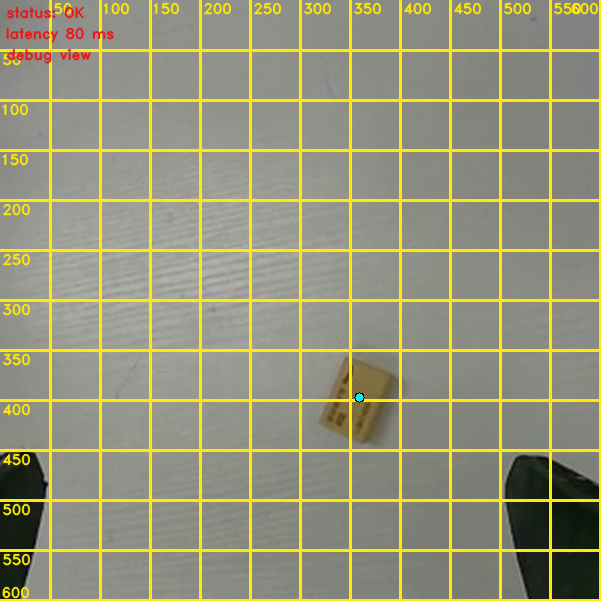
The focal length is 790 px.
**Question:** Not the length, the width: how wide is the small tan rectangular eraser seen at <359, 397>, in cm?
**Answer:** 2.3 cm.

